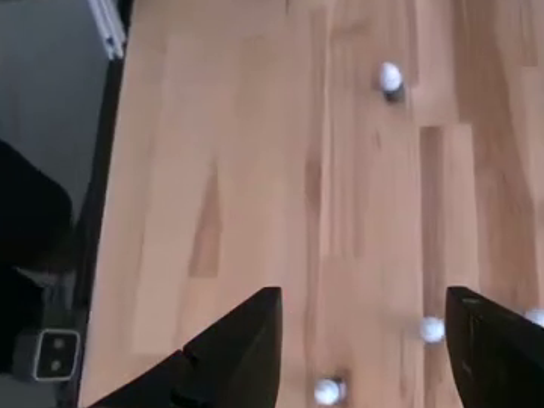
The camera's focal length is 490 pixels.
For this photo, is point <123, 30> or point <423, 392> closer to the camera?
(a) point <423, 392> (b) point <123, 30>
a
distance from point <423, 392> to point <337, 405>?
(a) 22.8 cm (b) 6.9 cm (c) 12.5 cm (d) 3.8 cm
b
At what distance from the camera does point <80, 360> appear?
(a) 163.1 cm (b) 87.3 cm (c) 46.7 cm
c
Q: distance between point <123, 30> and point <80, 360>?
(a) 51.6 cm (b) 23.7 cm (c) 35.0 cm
c
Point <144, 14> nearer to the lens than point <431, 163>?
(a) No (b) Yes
a
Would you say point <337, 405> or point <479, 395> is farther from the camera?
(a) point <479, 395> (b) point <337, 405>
b
